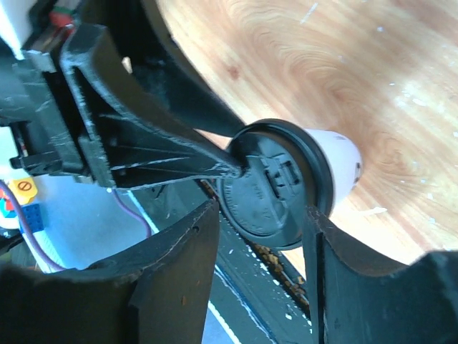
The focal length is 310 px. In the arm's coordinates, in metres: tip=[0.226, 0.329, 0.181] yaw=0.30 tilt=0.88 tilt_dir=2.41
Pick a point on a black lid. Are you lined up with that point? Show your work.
Black lid: pixel (284, 183)
Where the gripper would land, going straight down: (300, 190)
Error right in the image ≈ -0.011 m
Error up in the image ≈ 0.004 m
Image right, in the arm's axes = (cos(yaw), sin(yaw)) = (cos(0.30), sin(0.30)) = (0.955, 0.296)
Image up, in the arm's axes = (-sin(yaw), cos(yaw)) = (-0.296, 0.955)
Move = error right * image right + error up * image up = -0.011 * (0.955, 0.296) + 0.004 * (-0.296, 0.955) = (-0.012, 0.001) m
New position = tip + move = (0.226, 0.329) + (-0.012, 0.001) = (0.214, 0.330) m
Length of the move = sqrt((-0.012)^2 + 0.001^2) = 0.012 m
Lined up (within 0.02 m)? 0.012 < 0.02, so yes
